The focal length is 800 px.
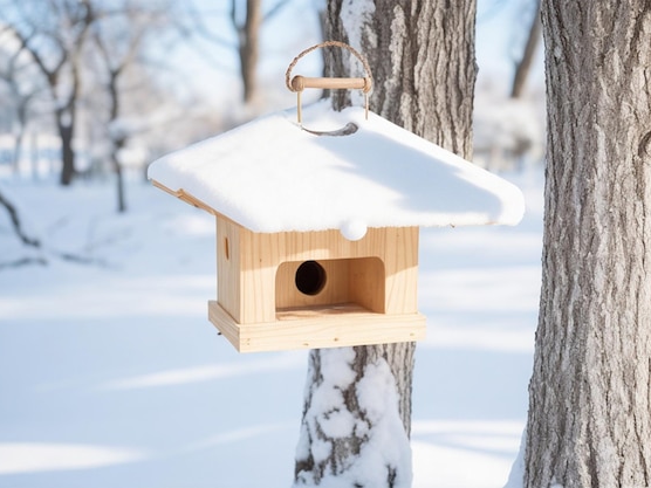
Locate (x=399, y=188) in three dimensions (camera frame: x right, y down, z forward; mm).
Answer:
(192, -142, 2082)

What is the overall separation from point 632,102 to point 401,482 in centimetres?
177

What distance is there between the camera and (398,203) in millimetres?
2031

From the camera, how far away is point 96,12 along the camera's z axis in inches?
613

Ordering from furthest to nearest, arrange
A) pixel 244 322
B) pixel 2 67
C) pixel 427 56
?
pixel 2 67 → pixel 427 56 → pixel 244 322

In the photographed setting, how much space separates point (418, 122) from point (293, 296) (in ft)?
3.01

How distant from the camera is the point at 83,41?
16.5m

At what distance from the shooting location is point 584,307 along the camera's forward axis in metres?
2.31

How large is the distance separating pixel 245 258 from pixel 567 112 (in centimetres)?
101

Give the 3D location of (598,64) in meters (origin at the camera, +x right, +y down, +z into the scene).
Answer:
(0.75, -0.49, 2.22)

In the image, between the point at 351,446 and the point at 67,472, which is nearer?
the point at 351,446

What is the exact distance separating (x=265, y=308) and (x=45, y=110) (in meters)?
34.0

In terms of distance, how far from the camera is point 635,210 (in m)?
2.22

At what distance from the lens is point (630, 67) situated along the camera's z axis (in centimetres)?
218

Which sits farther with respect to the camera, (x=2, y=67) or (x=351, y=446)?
(x=2, y=67)

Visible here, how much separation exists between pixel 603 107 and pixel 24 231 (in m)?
8.00

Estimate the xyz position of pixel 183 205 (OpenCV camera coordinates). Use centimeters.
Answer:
(-271, -74, 1535)

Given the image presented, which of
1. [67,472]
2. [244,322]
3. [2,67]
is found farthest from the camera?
[2,67]

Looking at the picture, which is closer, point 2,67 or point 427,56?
point 427,56

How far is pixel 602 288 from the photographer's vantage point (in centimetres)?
227

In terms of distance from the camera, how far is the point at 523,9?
15.3m

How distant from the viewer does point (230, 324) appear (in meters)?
2.27

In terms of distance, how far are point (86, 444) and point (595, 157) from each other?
11.4ft
